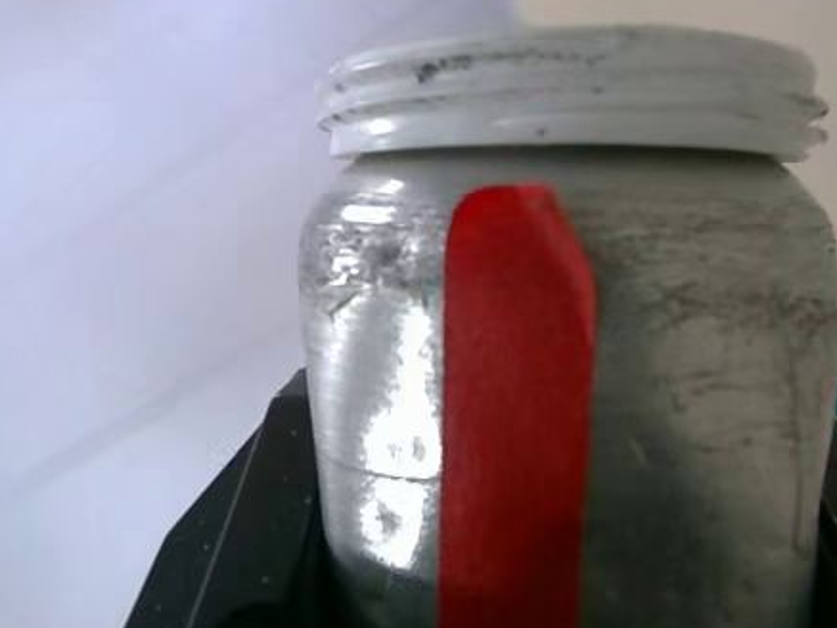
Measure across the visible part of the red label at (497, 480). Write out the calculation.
Real size ≈ 1.1 cm
Edge pixels: (441, 479), (587, 482)
Apparent size = √((587 - 441)² + (482 - 479)²) = 146 px
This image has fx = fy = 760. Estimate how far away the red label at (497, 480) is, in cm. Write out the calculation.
Distance from the camera = focal length · real size / apparent size = 760 · 1.1 / 146 = 5.7 cm
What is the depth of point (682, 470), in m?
0.06
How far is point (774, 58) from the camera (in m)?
0.06
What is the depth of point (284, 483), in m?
0.07
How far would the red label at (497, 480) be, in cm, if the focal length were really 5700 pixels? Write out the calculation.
Distance from the camera = focal length · real size / apparent size = 5700 · 1.1 / 146 = 42.9 cm
